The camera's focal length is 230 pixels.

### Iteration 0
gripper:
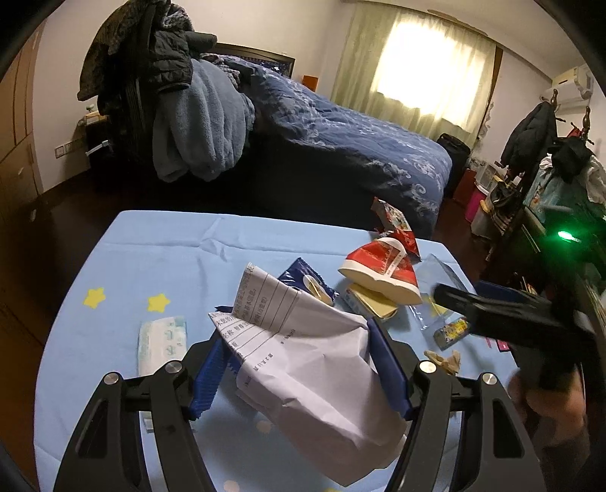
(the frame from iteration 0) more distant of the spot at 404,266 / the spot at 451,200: The spot at 451,200
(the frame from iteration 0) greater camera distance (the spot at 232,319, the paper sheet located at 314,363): The spot at 232,319

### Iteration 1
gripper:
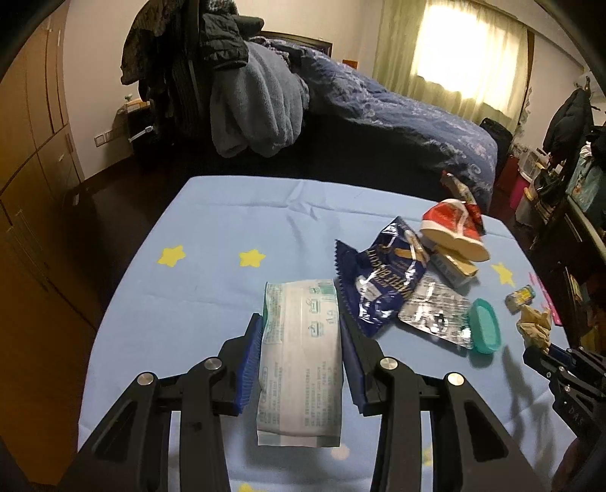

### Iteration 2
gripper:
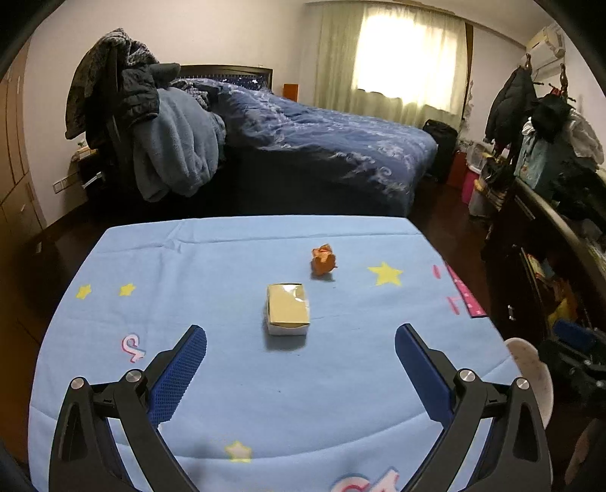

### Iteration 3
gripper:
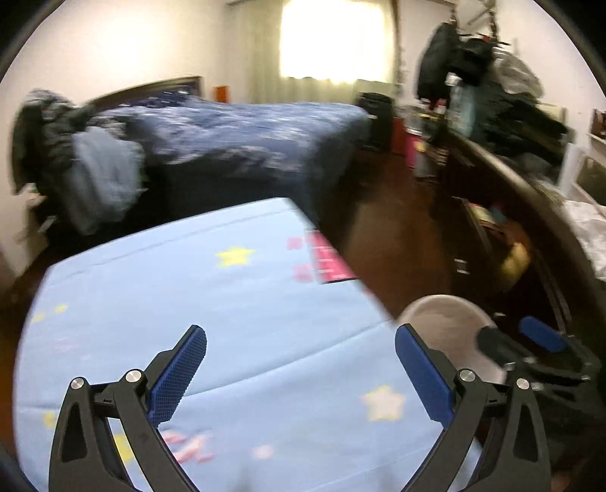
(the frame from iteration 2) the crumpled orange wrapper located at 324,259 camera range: 27 cm
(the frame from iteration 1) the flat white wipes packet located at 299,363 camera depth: 10 cm
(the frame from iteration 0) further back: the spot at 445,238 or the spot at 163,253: The spot at 445,238
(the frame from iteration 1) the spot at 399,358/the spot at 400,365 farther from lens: The spot at 399,358
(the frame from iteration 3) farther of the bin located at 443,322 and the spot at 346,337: The bin located at 443,322
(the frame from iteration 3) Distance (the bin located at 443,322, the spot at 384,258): 72 cm
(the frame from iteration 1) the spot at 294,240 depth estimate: 23 cm
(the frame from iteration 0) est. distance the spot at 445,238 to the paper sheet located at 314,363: 186 cm
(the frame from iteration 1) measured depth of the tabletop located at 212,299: 17 cm
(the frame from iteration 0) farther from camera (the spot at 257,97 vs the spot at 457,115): The spot at 457,115
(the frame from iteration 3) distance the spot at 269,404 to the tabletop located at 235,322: 10 cm
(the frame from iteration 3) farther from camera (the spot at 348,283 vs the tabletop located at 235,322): The spot at 348,283
